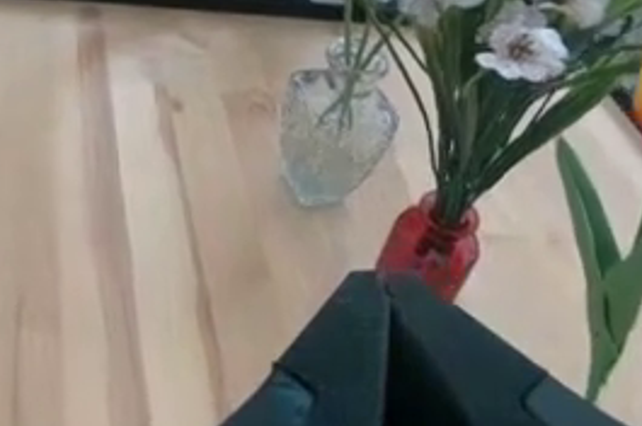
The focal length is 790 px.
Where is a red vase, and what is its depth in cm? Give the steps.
Location: (432, 248)
Edge pixels: (393, 224), (476, 262)
Apparent size = sqrt((476 - 393)^2 + (262 - 224)^2) = 91 px
True size ≈ 5.4 cm
Depth = focal length * true size / apparent size = 790 * 5.4 / 91 = 46.9 cm
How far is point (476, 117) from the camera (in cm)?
36.0
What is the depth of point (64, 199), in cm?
55.0
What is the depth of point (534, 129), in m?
0.401
